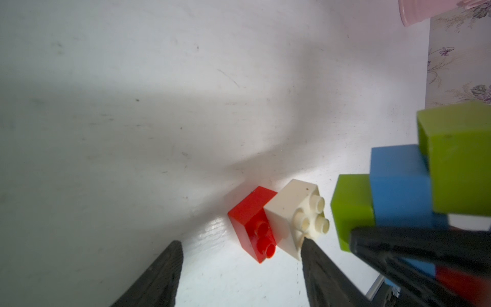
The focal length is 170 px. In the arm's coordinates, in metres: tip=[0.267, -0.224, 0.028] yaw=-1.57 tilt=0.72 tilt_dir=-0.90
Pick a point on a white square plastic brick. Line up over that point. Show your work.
White square plastic brick: at (294, 210)
Spot straight below the gripper: (225, 232)
Offset right in the image ~ 0.021 m
Offset up in the image ~ 0.021 m
Image right, in the arm's axes = (cos(yaw), sin(yaw)) = (cos(-1.57), sin(-1.57)) = (0.001, -1.000)
Image up, in the arm's axes = (-sin(yaw), cos(yaw)) = (1.000, 0.001)
Move = offset right * image right + offset up * image up = 0.021 * (0.001, -1.000) + 0.021 * (1.000, 0.001) = (0.021, -0.021) m
Target = tip + move = (0.267, -0.224) + (0.021, -0.021) = (0.288, -0.245) m
Distance to move = sqrt(0.021**2 + (-0.021)**2) = 0.030 m
Lined up already (within 0.02 m)? 0.030 >= 0.02, so no
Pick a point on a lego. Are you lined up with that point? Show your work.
Lego: at (248, 218)
Spot straight below the gripper: (225, 232)
Offset right in the image ~ 0.005 m
Offset up in the image ~ 0.014 m
Image right, in the arm's axes = (cos(yaw), sin(yaw)) = (cos(-1.57), sin(-1.57)) = (0.001, -1.000)
Image up, in the arm's axes = (-sin(yaw), cos(yaw)) = (1.000, 0.001)
Move = offset right * image right + offset up * image up = 0.005 * (0.001, -1.000) + 0.014 * (1.000, 0.001) = (0.014, -0.005) m
Target = tip + move = (0.267, -0.224) + (0.014, -0.005) = (0.281, -0.229) m
Distance to move = sqrt(0.014**2 + (-0.005)**2) = 0.015 m
Lined up (within 0.02 m)? 0.015 < 0.02, so yes
